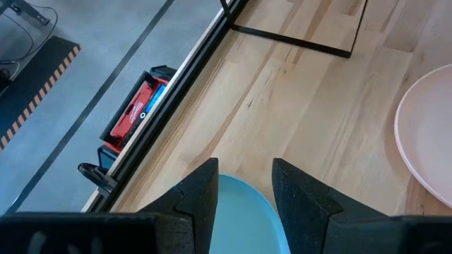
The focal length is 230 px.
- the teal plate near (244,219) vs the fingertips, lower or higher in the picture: lower
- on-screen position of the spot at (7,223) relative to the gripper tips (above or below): below
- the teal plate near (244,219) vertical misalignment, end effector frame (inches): down 6
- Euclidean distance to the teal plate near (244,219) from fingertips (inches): 8
